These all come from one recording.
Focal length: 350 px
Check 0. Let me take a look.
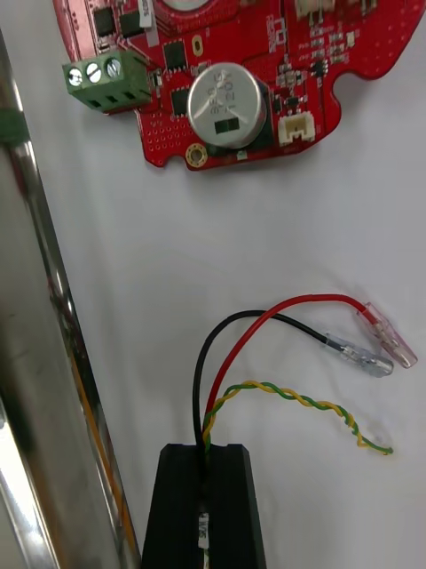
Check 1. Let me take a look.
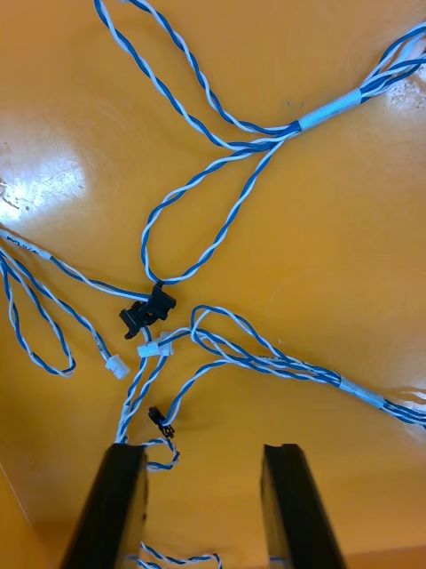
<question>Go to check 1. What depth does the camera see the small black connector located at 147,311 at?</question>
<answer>12.8 cm.</answer>
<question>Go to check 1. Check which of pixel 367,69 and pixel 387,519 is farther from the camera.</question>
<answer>Pixel 387,519.</answer>
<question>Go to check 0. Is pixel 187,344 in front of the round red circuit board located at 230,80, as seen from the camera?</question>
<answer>No.</answer>
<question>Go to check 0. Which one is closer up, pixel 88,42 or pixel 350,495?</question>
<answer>Pixel 88,42.</answer>
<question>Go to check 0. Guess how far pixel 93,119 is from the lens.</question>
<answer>9.7 cm.</answer>
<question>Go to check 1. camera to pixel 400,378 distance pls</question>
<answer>14.0 cm.</answer>
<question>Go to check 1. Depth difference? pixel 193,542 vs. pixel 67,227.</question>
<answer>4.4 cm.</answer>
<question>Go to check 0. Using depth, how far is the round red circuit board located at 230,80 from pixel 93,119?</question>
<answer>4.6 cm.</answer>
